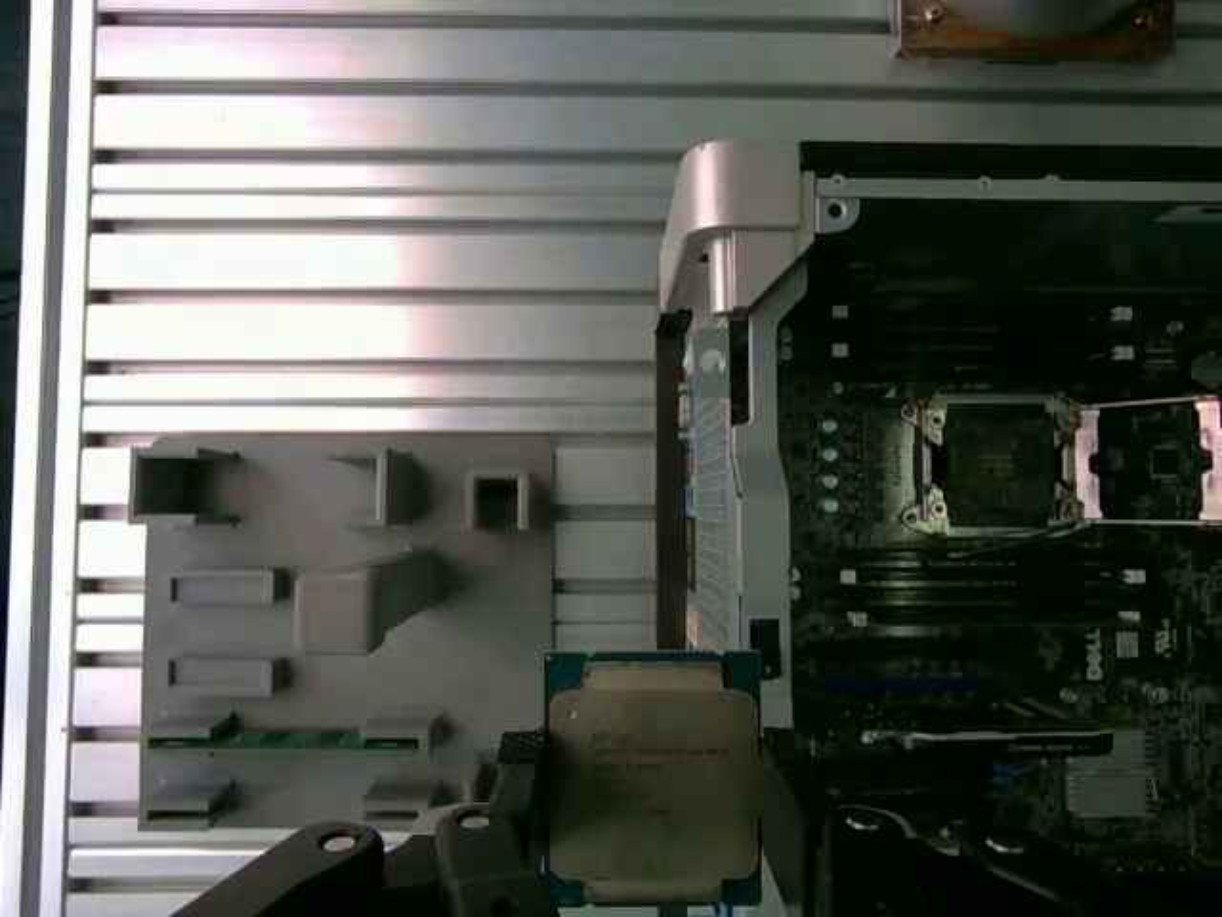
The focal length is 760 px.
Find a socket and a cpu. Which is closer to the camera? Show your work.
Socket: at (993, 465), depth ≈ 39.6 cm
Cpu: at (653, 774), depth ≈ 15.1 cm
Compare the depths: 15.1 < 39.6
Closer to the camera: cpu
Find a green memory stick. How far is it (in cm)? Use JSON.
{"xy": [289, 734], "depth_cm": 39.3}
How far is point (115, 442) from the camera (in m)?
0.417
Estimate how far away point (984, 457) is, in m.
0.396
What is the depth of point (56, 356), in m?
0.416
